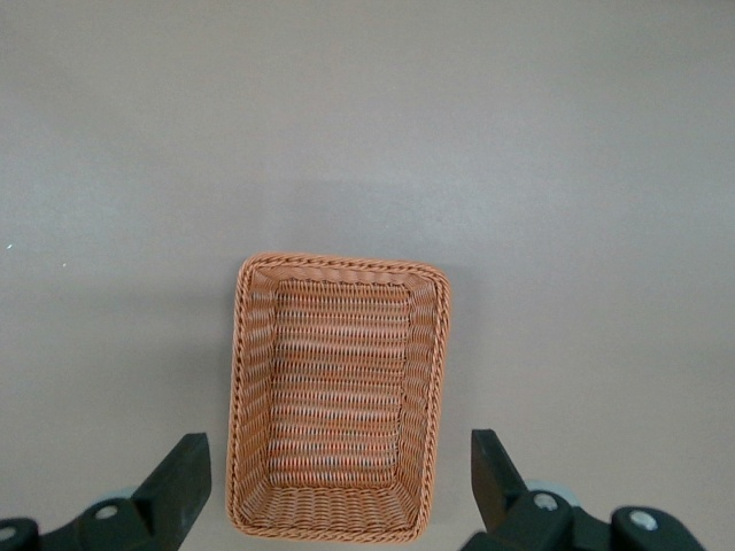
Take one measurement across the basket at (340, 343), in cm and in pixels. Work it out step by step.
True size ≈ 24.2 cm
Edge pixels: (233, 393), (439, 404)
Size in the image = √((439 − 233)² + (404 − 393)²) = 206 px
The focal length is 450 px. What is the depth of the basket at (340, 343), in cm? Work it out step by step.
Distance from the camera = focal length × true size ÷ size in the image = 450 × 24.2 ÷ 206 = 52.9 cm
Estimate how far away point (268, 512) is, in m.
0.549
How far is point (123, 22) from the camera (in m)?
0.537
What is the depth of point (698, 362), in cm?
58.6
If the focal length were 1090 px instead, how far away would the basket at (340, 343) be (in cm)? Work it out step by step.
Distance from the camera = focal length × true size ÷ size in the image = 1090 × 24.2 ÷ 206 = 128.0 cm
